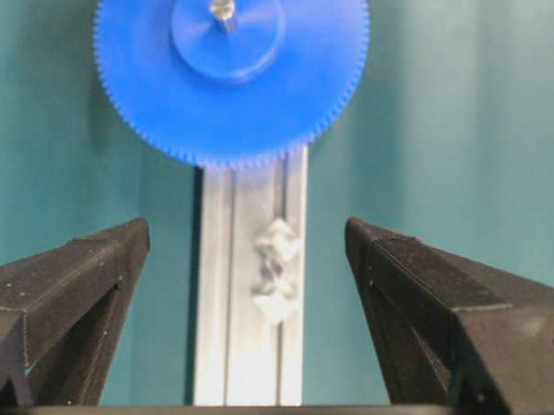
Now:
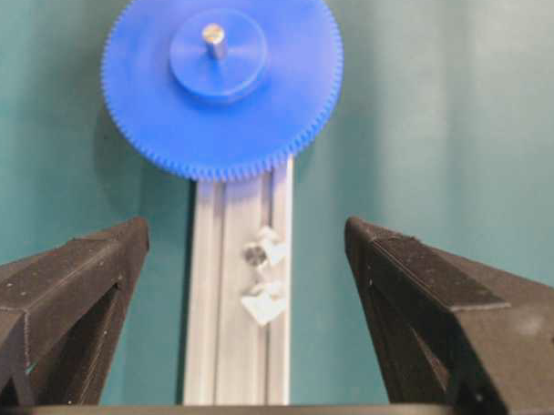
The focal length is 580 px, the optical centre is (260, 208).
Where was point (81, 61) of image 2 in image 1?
[70, 15]
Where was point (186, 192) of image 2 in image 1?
[191, 172]
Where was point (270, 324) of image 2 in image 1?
[282, 323]
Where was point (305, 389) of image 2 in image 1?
[319, 388]
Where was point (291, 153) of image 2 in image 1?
[307, 140]
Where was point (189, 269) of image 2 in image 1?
[196, 258]
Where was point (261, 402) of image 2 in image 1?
[273, 402]
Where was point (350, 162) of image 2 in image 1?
[370, 142]
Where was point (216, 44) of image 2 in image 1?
[226, 19]
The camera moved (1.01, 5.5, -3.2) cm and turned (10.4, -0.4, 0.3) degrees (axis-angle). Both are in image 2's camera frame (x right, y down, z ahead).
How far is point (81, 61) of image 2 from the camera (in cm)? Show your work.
Match in image 1: (70, 15)
Lens distortion: small
Without the rotation = (70, 15) rotated by (-10.4, 0.4, -0.3) degrees = (82, 128)
Parallax in y = 128 − 61 = 67 px
Pixels from centre = 128 − 208 = -80 px
Depth = (focal length × move down − pixels from centre × move ahead) ÷ parallax = (580 × 5.5 − (-80) × (-3.2)) ÷ 67 = (3190 − 256) ÷ 67 = 2934 ÷ 67 = 43.8 cm
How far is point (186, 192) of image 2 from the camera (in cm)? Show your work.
Match in image 1: (191, 172)
Lens distortion: small
Without the rotation = (191, 172) rotated by (-10.4, 0.4, -0.3) degrees = (195, 278)
Parallax in y = 278 − 192 = 86 px
Pixels from centre = 278 − 208 = 70 px
Depth = (focal length × move down − pixels from centre × move ahead) ÷ parallax = (580 × 5.5 − 70 × (-3.2)) ÷ 86 = (3190 − (-224)) ÷ 86 = 3414 ÷ 86 = 39.7 cm
